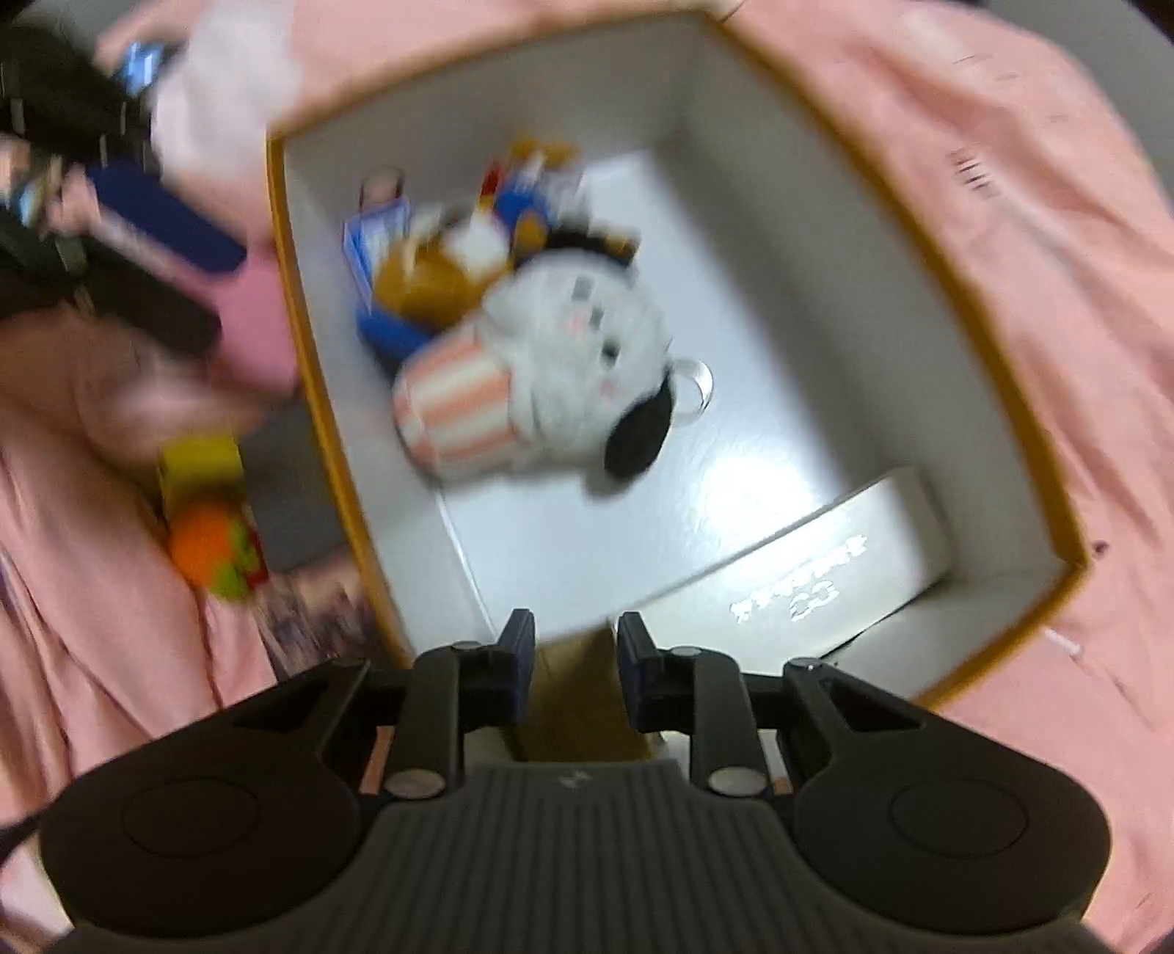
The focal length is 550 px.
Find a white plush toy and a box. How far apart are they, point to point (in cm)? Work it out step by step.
White plush toy: at (556, 372), depth ≈ 19.6 cm
Box: at (850, 352), depth ≈ 23.6 cm
Difference in the image plane ≈ 14.1 cm
Depth difference = 23.6 - 19.6 = 4.0 cm
Total distance = √(difference in the image plane² + depth difference²) = √(14.1² + 4.0²) = 14.7 cm
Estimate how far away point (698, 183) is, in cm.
27.4
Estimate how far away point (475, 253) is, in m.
0.209
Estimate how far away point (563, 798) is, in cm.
5.2
